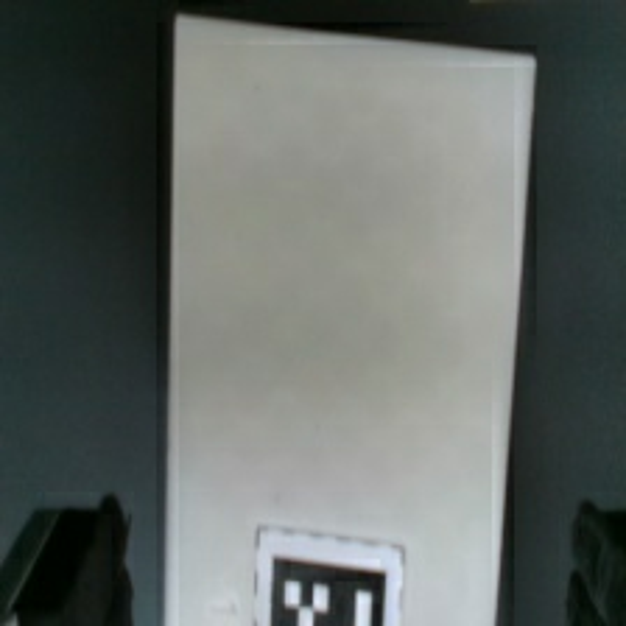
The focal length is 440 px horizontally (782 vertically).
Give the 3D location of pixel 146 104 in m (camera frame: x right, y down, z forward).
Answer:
(-0.040, -0.027, 0.104)

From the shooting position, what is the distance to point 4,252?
107 mm

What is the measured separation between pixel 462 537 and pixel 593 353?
0.165 feet

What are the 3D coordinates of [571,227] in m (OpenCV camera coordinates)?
(0.059, -0.010, 0.102)

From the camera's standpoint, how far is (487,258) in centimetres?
7.5

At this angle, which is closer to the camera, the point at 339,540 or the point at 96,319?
the point at 339,540

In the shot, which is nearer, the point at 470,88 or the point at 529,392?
the point at 470,88

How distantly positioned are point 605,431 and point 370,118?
75mm

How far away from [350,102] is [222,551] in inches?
1.95

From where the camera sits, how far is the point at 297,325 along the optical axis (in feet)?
0.250

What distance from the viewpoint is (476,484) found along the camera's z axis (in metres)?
0.077

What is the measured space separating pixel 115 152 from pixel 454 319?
80mm

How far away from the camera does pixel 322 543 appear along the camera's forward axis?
0.078 metres

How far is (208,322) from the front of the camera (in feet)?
0.250

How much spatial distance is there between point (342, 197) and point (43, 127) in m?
0.076

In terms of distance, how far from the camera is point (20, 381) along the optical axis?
0.109 m

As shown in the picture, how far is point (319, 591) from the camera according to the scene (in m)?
0.079

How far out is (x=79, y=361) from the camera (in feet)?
0.354

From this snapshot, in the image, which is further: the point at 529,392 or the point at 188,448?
the point at 529,392

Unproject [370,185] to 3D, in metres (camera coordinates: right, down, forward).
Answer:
(0.009, -0.012, 0.075)

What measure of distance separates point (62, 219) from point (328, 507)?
76 millimetres
